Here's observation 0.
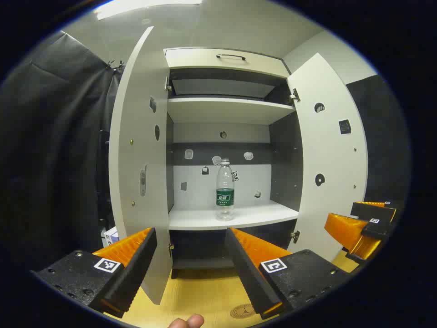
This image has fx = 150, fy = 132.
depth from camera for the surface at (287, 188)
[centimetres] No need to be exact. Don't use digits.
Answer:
fifty-seven centimetres
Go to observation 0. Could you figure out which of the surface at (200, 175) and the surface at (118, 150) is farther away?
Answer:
the surface at (200, 175)
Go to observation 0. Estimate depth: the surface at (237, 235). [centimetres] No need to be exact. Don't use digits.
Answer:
thirteen centimetres
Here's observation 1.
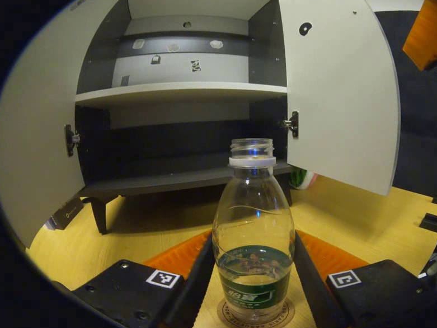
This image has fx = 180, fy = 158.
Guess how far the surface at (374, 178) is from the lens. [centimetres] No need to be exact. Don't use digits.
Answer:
nineteen centimetres
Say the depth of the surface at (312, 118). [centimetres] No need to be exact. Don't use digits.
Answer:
thirty centimetres
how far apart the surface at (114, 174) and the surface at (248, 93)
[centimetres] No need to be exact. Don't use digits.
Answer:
forty-one centimetres
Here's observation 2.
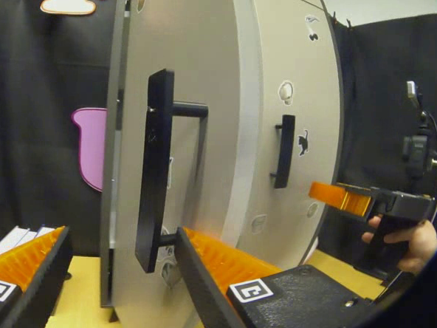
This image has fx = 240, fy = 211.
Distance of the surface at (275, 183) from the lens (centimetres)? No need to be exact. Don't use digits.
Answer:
forty-one centimetres
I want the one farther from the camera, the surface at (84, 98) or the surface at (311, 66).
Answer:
the surface at (84, 98)
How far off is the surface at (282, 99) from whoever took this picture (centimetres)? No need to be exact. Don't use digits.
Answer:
forty-two centimetres
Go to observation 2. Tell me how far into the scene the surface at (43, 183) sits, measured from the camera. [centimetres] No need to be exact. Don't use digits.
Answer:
fifty-one centimetres
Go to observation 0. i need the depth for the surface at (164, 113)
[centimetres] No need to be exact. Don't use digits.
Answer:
thirty-six centimetres
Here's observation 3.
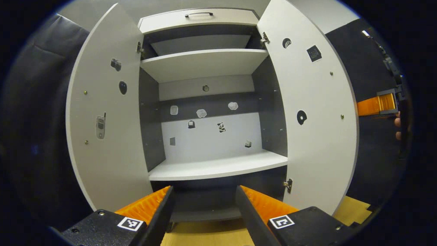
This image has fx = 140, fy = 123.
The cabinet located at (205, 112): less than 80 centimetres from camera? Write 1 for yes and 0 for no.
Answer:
1
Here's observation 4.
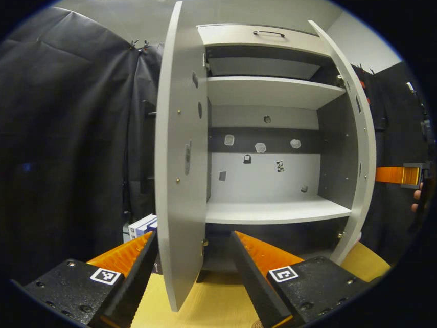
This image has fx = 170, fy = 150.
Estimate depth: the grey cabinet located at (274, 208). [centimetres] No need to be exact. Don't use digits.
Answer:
fifty centimetres
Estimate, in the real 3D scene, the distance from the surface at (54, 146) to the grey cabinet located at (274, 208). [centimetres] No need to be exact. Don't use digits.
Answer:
eighty centimetres
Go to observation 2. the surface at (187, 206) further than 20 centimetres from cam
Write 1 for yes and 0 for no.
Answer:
0
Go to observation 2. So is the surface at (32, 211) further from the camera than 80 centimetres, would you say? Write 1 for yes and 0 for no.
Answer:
0
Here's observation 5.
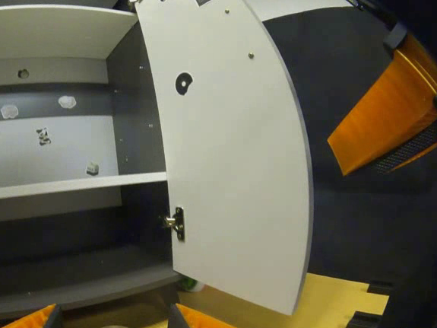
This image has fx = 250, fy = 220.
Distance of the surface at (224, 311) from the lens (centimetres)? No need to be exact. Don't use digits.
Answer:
forty-seven centimetres
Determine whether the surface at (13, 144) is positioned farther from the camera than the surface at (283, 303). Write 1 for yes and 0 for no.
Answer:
1
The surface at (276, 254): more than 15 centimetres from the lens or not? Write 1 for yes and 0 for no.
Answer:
1
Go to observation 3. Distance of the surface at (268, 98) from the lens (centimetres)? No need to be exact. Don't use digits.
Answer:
fifty-five centimetres
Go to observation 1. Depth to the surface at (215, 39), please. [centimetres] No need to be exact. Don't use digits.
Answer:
fifty-two centimetres
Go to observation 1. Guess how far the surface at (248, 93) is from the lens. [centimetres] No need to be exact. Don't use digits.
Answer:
thirty-seven centimetres
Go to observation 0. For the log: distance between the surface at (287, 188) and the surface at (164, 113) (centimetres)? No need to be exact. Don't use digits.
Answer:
fifty-six centimetres
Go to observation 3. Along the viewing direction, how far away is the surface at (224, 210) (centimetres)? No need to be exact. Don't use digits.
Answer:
forty-two centimetres
